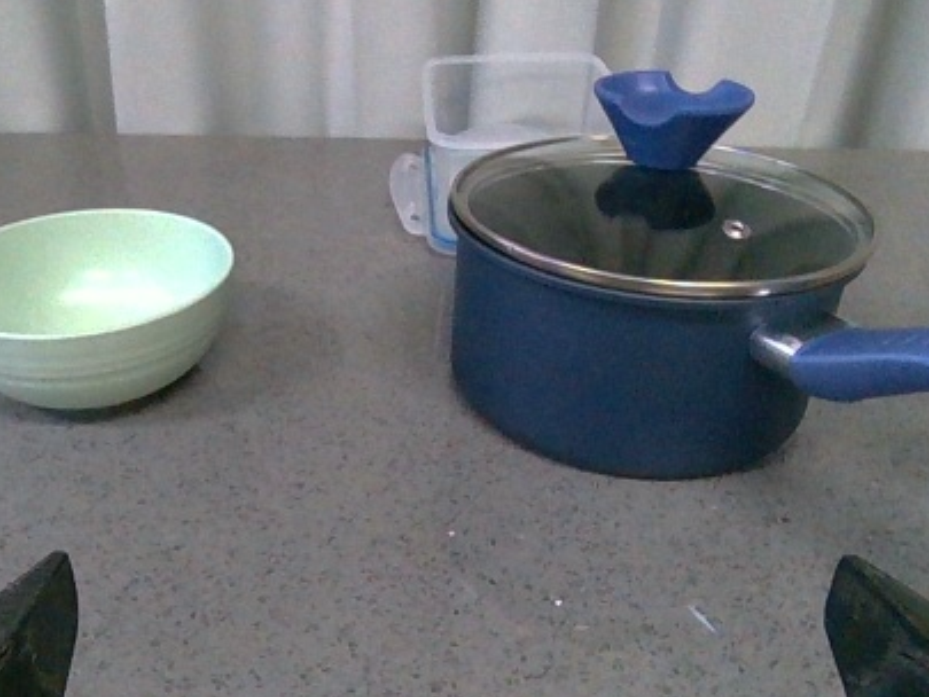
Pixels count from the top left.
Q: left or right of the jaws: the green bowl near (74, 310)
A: Left
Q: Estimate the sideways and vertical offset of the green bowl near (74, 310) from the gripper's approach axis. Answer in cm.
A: Left: 15.4 cm and down: 13.5 cm
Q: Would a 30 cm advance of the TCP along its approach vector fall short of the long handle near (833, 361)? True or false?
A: False
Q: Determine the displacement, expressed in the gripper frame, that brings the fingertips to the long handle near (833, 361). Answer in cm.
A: Right: 14.7 cm, down: 7.6 cm and forward: 18.4 cm
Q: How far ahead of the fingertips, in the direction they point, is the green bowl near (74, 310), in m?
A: 0.341 m
